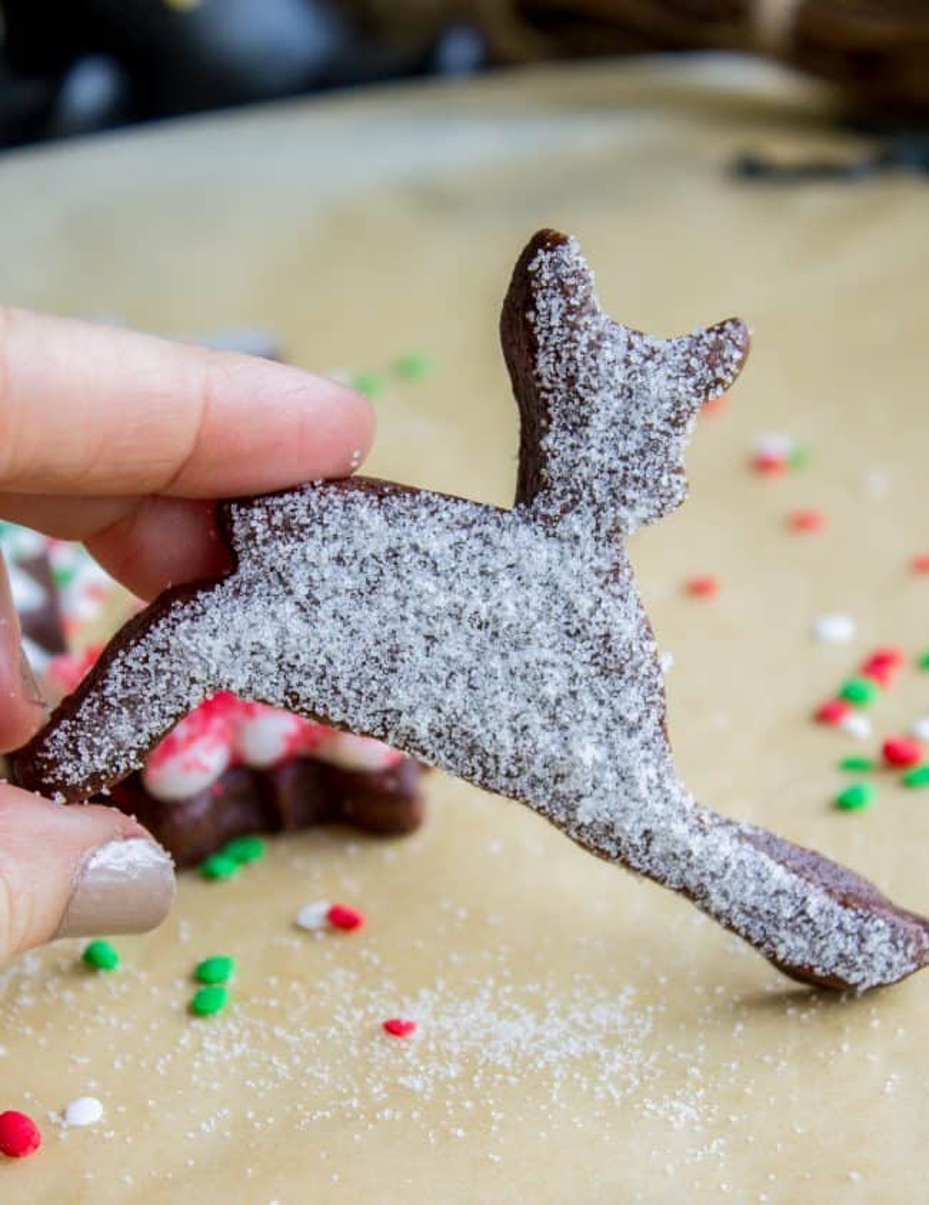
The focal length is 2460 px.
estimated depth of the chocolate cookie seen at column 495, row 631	22.6 cm
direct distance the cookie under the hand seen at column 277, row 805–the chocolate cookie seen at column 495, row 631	6.3 cm
